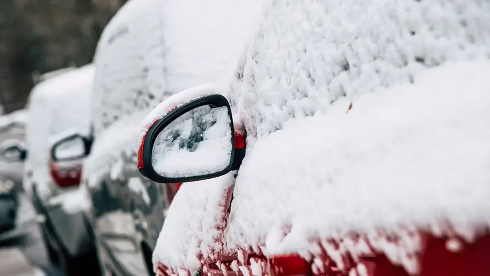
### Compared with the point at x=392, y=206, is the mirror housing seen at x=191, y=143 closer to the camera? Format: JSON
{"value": false}

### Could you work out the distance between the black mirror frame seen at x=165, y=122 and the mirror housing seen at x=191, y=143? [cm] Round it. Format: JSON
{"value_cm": 7}

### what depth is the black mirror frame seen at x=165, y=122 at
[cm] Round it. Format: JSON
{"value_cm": 174}

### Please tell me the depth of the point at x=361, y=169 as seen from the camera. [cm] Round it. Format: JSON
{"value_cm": 153}

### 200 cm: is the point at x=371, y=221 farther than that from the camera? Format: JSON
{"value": false}

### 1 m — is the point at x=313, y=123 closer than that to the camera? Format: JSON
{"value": false}

